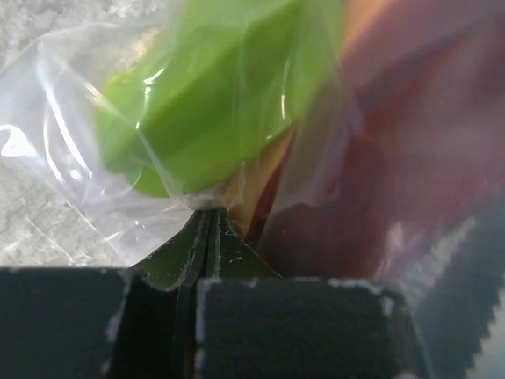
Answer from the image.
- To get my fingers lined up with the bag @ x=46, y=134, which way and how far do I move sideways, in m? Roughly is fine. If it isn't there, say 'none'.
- About 0.08 meters to the left, I think.
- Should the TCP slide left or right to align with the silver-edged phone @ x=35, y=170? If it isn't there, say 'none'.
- none
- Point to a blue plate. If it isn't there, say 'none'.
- none
